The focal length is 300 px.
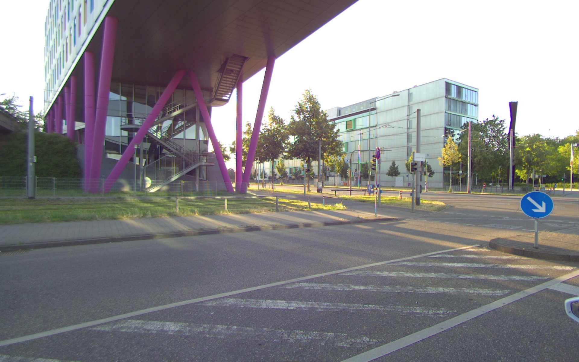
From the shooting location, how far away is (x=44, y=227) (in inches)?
333

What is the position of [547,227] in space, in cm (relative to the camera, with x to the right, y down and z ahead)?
(898, 151, 1043)

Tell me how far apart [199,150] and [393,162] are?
61092 millimetres

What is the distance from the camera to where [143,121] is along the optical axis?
2787 centimetres

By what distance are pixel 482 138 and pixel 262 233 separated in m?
77.2

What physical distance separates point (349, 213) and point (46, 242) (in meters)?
11.2

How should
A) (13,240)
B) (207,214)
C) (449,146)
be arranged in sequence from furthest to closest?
1. (449,146)
2. (207,214)
3. (13,240)

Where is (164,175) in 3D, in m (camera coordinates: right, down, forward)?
(-12.73, -0.75, 29.61)

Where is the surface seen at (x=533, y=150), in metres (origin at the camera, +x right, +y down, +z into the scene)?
(43.90, -5.68, 53.92)

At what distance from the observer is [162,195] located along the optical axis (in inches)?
869

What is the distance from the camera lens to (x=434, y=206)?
18.9 m

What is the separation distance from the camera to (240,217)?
11675 mm

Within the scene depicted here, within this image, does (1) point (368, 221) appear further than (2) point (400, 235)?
Yes

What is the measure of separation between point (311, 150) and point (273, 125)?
44.3 ft

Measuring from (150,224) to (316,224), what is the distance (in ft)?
19.1

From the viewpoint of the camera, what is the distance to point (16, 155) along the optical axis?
27.7 metres

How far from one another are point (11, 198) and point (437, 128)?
260 feet

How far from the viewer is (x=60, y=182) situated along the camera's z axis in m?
27.5

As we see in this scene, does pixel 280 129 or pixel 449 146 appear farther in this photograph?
pixel 280 129

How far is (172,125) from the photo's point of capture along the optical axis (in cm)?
4067

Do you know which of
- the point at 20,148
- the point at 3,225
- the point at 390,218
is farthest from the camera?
the point at 20,148

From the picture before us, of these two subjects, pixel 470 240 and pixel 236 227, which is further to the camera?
pixel 236 227

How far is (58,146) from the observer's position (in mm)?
30575
